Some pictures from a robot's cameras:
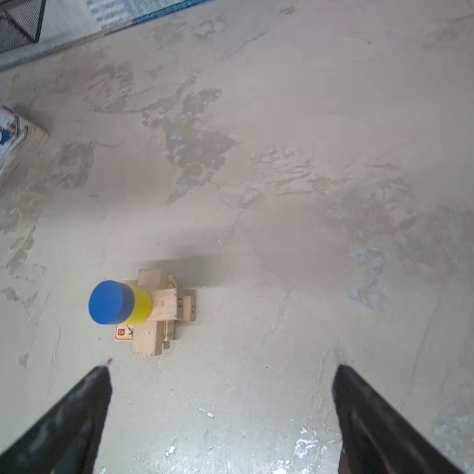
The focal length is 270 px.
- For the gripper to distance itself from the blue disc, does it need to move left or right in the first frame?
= right
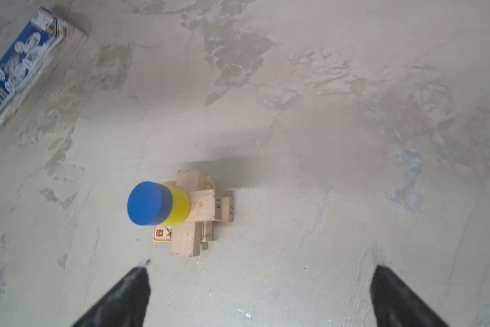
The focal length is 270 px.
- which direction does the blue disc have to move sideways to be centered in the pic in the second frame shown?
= right
